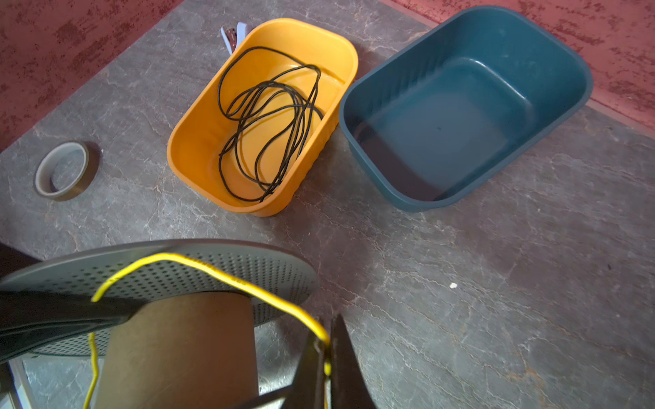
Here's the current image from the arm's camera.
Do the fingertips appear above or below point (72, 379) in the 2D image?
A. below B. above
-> B
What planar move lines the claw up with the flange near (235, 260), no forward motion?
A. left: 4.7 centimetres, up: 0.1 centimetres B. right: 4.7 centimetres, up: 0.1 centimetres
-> A
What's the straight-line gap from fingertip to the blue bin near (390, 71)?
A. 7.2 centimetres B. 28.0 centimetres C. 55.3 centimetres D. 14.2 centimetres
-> B
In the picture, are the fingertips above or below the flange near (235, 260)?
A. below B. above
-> A
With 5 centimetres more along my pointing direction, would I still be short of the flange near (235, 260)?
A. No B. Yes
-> A
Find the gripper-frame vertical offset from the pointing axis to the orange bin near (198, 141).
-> Up: 1.2 centimetres
